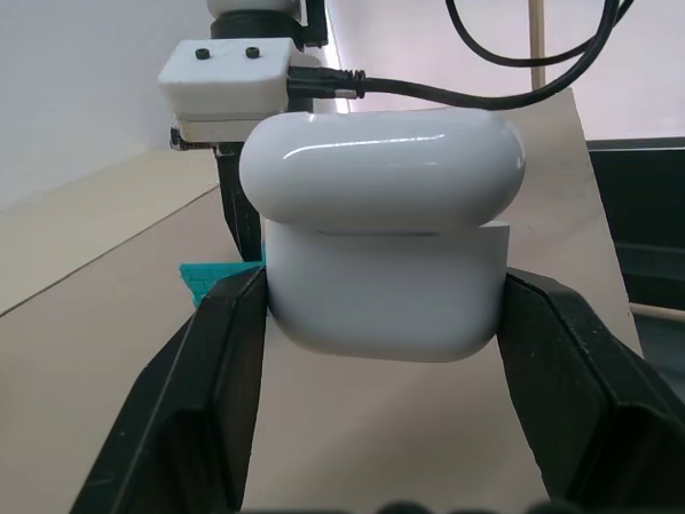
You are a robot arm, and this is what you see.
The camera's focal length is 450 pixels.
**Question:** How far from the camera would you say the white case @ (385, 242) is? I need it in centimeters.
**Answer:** That's 8 centimeters.

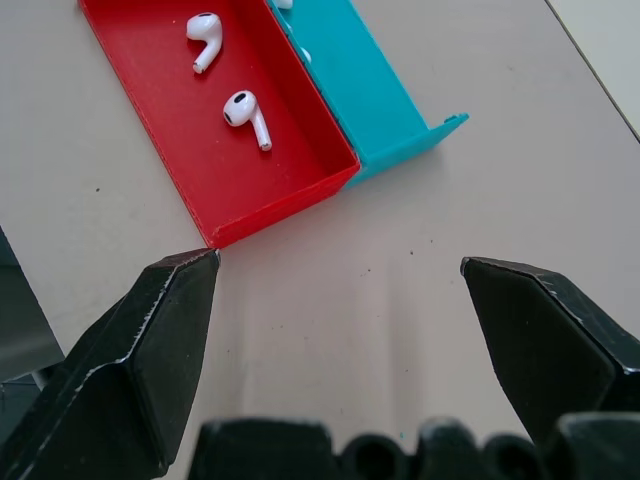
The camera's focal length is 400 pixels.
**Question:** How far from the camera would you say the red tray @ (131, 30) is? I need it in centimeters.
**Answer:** That's 20 centimeters.

